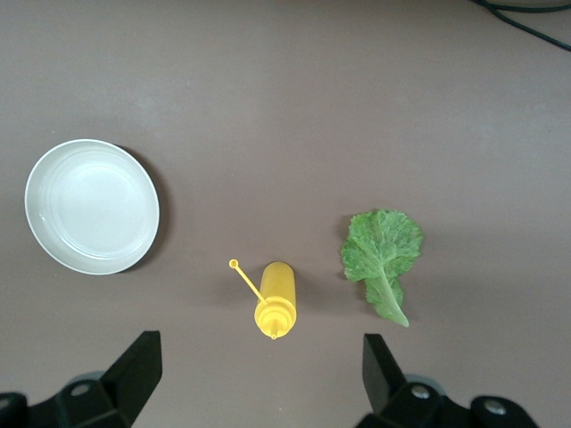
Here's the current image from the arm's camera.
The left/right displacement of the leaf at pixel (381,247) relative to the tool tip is 5.8 inches right.
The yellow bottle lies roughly 8.7 inches from the fingertips.
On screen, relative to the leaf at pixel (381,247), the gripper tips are lower.
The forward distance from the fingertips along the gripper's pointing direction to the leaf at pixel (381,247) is 13.0 inches.
